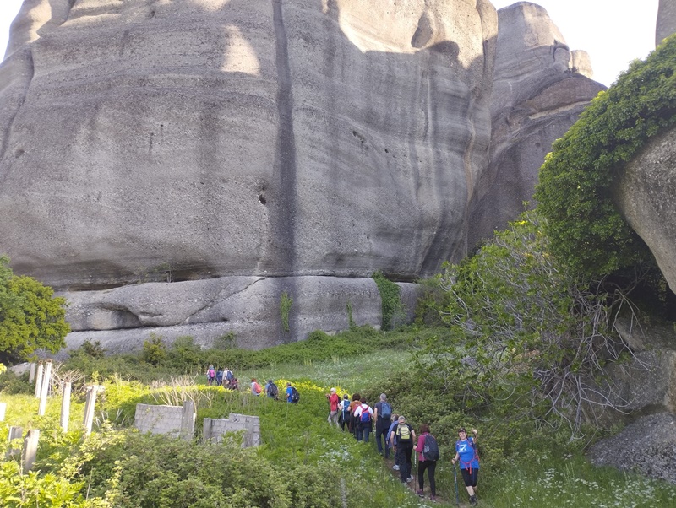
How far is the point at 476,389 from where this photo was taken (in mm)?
10594

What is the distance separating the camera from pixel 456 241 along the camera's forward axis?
3100cm

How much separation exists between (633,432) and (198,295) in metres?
16.0

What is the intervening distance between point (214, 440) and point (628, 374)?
258 inches

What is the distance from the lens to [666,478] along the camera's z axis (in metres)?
7.94

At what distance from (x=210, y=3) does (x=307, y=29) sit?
4130 mm

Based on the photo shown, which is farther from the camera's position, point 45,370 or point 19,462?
point 45,370

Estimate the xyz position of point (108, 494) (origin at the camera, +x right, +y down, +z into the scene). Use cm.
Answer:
(-206, 217, 545)

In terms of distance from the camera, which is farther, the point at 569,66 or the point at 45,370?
the point at 569,66

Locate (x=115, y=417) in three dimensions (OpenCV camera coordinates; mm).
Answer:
(-3906, 2868, 10633)

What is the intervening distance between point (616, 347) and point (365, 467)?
469cm

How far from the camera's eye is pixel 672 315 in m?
10.1

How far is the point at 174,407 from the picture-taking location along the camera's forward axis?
382 inches

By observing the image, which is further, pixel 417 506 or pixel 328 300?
pixel 328 300

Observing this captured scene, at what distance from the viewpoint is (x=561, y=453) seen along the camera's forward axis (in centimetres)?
908

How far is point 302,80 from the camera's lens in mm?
25312

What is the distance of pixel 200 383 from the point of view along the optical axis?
52.6ft

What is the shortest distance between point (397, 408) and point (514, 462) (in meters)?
2.88

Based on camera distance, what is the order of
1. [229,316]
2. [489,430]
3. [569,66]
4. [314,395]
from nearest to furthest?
[489,430], [314,395], [229,316], [569,66]

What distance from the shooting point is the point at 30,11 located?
27.8 meters

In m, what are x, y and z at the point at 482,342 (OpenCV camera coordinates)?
(2.59, 1.58, 10.85)

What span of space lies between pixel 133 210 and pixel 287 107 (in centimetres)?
736

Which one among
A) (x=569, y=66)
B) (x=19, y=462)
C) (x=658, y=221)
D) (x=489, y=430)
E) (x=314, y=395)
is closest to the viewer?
(x=19, y=462)
